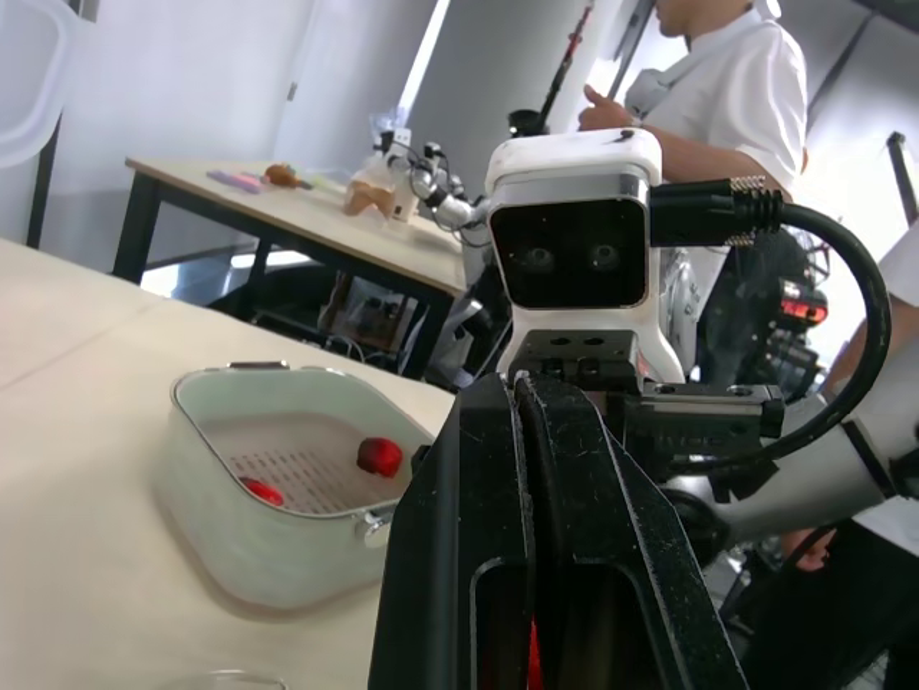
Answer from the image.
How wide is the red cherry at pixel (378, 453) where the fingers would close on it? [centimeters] 3.1 cm
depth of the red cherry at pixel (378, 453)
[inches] 15.9 in
